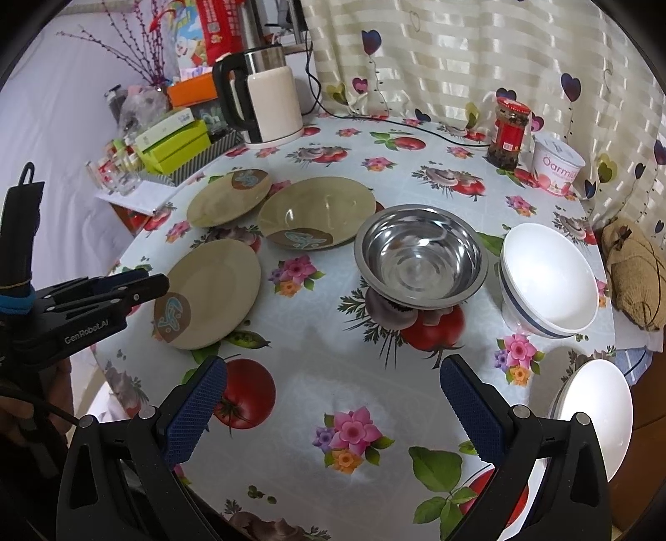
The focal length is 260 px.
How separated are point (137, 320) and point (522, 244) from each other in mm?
448

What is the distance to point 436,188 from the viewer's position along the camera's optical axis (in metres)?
0.34

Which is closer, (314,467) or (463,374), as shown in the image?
(463,374)

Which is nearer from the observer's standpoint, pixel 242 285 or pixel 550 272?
pixel 550 272

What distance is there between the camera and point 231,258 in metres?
0.29

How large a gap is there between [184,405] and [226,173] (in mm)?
491

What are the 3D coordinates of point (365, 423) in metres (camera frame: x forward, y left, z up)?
(0.179, -0.026, -0.110)

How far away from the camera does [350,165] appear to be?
1.299ft

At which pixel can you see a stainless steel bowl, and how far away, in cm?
(421,258), 26.5 cm

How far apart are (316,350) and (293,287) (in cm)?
7.4

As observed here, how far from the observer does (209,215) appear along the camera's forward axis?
0.36 m

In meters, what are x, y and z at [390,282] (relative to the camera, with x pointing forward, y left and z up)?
(0.252, -0.058, 0.001)

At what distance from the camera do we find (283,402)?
7.74 inches

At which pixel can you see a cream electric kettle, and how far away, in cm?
[271,100], 41.3 cm

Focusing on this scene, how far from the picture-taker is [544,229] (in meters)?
0.18

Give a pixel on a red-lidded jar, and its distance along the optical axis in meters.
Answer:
[510,133], 0.305 meters

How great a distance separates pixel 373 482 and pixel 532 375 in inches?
6.62

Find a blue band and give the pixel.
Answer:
(527, 318)

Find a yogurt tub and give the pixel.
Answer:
(558, 167)

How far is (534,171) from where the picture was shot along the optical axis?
332 mm

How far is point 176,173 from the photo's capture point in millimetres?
453

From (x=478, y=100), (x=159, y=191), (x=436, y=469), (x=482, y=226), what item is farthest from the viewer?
(x=159, y=191)
